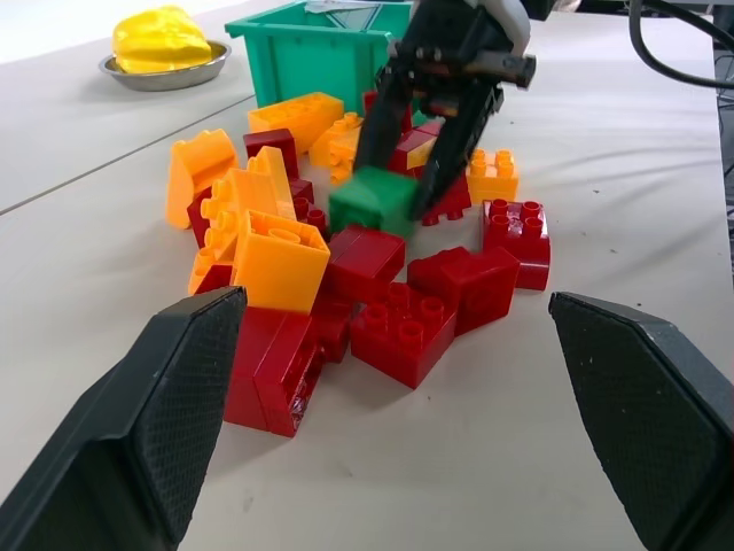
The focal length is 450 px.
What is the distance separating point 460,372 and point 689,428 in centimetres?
12.7

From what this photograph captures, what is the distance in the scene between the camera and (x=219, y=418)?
3.38 inches

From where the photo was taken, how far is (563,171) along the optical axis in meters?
0.321

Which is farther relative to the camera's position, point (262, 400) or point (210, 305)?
point (262, 400)

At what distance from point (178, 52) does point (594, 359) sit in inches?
20.48

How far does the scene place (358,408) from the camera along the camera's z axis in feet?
0.575

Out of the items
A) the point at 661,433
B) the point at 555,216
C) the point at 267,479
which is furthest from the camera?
the point at 555,216

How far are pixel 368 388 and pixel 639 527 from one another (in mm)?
118

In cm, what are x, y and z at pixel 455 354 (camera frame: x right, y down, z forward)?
(3.8, 3.3, 19.5)

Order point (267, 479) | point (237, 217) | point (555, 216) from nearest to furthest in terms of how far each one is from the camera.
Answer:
point (267, 479) → point (237, 217) → point (555, 216)

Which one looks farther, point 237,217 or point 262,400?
point 237,217

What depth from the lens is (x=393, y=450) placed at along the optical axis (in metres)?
0.161

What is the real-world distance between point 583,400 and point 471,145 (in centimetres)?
17.3

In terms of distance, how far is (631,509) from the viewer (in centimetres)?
7.4

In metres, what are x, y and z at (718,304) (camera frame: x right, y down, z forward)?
(0.171, 0.014, 0.218)

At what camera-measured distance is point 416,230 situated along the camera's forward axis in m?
0.270

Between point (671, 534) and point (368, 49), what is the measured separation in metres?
0.337

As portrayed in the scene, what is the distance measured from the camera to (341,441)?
16.4 centimetres

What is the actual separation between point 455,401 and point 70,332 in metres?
0.178

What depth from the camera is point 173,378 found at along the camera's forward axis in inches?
2.56

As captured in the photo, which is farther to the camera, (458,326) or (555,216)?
(555,216)

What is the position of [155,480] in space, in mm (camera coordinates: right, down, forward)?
(-29, 28, 61)

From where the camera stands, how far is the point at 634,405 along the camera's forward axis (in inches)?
2.86
